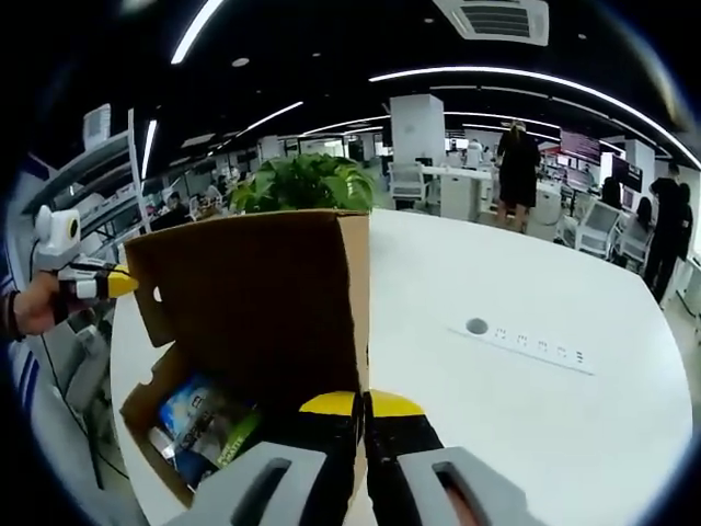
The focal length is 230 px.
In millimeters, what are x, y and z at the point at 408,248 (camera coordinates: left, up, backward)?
(-137, 96, -662)

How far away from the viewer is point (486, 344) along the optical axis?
1.069 feet

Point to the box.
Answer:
(137, 403)

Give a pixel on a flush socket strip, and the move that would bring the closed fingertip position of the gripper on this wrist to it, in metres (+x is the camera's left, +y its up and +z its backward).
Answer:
(531, 351), offset (-0.268, -0.059, -0.165)

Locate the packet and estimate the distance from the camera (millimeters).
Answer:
(208, 427), 168 millimeters

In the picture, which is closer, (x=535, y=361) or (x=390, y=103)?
(x=535, y=361)

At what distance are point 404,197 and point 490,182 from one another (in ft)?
4.03

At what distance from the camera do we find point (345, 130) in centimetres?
498.4

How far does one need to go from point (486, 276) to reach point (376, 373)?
364 millimetres

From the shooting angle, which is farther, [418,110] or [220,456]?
[418,110]

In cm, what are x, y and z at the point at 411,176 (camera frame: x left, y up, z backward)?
(-70.1, 145.7, -295.9)

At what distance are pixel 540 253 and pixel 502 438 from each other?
0.62m

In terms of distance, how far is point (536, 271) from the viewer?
493 millimetres

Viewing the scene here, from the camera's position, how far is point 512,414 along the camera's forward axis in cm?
21.4

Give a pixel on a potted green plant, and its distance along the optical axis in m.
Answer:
(307,181), 0.477 m

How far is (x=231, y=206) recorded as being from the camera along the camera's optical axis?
0.49 m

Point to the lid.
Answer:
(252, 296)

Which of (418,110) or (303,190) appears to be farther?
(418,110)

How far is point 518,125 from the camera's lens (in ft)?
5.29

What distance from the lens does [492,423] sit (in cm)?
21.2

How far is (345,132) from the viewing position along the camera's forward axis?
499.9 centimetres

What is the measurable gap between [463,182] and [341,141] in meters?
3.87
